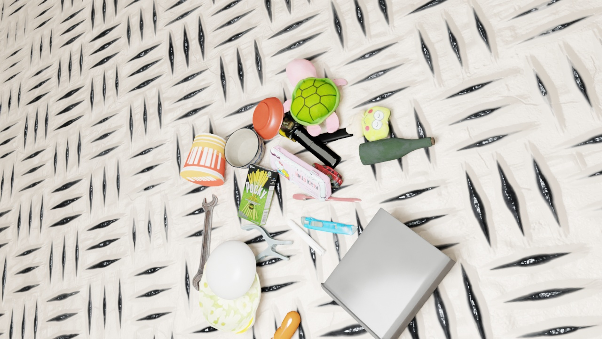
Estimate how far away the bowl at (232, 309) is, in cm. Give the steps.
Edges: (198, 301), (260, 301)
Actual size ≈ 15.9 cm
Size in pixels = 260 - 198 = 62 px
Focal length ≈ 430 px
Depth = focal length · actual size / size in pixels = 430 · 15.9 / 62 = 110.3 cm
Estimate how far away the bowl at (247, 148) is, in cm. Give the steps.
Edges: (224, 148), (264, 148)
Actual size ≈ 11.4 cm
Size in pixels = 264 - 224 = 40 px
Depth = focal length · actual size / size in pixels = 430 · 11.4 / 40 = 122.5 cm
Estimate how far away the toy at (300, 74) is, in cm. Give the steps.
Edges: (311, 62), (311, 135)
Actual size ≈ 19.3 cm
Size in pixels = 135 - 62 = 73 px
Depth = focal length · actual size / size in pixels = 430 · 19.3 / 73 = 113.7 cm
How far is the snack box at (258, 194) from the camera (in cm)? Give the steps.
Edges: (264, 167), (250, 221)
Actual size ≈ 15.0 cm
Size in pixels = √((264 - 250)² + (221 - 167)²) = 56 px
Depth = focal length · actual size / size in pixels = 430 · 15.0 / 56 = 115.2 cm
